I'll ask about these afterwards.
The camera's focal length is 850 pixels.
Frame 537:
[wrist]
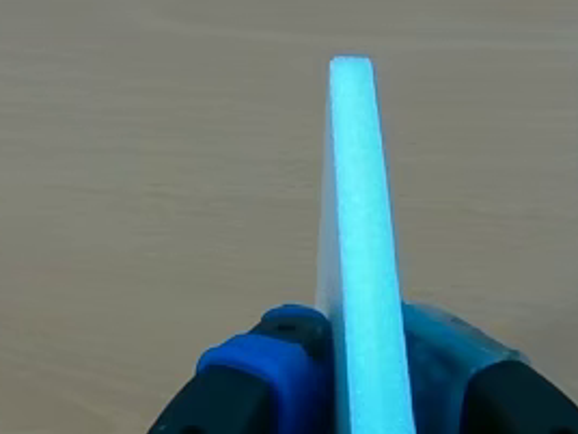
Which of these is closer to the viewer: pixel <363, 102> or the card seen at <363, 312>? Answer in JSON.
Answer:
{"value": "card seen at <363, 312>"}
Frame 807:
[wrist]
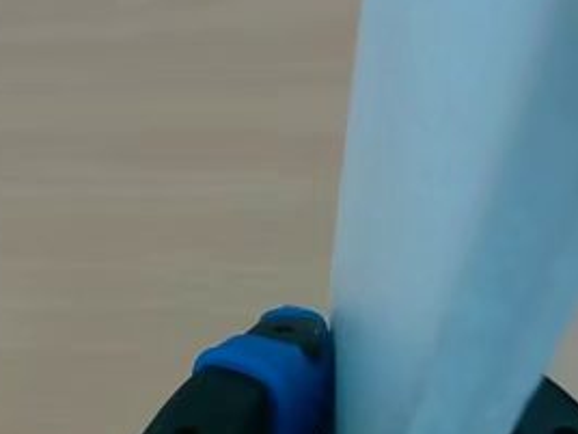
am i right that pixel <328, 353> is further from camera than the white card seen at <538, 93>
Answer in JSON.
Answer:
{"value": true}
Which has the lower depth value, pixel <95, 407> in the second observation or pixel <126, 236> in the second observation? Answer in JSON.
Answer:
{"value": "pixel <95, 407> in the second observation"}
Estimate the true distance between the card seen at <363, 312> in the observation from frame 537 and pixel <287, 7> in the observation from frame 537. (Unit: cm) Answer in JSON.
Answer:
{"value_cm": 21.4}
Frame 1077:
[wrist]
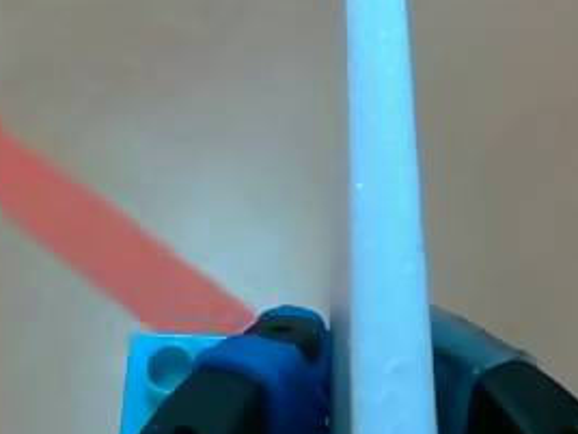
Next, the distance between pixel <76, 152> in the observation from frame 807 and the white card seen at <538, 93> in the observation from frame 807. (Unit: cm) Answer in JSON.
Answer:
{"value_cm": 26.5}
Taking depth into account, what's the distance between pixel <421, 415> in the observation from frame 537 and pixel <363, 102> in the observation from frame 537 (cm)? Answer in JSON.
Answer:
{"value_cm": 4.2}
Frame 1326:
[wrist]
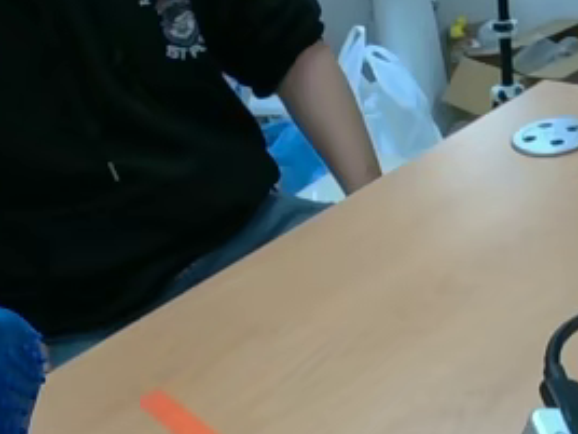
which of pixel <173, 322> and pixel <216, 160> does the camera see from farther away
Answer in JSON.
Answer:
{"value": "pixel <216, 160>"}
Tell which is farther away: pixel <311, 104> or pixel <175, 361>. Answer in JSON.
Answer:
{"value": "pixel <311, 104>"}
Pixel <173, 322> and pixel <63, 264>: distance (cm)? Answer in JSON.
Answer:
{"value_cm": 27.7}
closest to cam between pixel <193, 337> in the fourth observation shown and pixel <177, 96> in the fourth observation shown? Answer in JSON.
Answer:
{"value": "pixel <193, 337> in the fourth observation shown"}
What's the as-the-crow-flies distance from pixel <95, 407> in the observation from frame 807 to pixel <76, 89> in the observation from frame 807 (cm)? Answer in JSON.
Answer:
{"value_cm": 14.3}
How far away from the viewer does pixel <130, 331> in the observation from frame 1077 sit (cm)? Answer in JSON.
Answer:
{"value_cm": 19.8}
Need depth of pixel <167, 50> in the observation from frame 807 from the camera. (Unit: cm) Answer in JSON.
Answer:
{"value_cm": 33.6}
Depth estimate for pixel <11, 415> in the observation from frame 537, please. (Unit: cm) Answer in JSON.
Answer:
{"value_cm": 20.8}
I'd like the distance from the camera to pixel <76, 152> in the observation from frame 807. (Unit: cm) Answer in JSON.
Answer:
{"value_cm": 30.0}
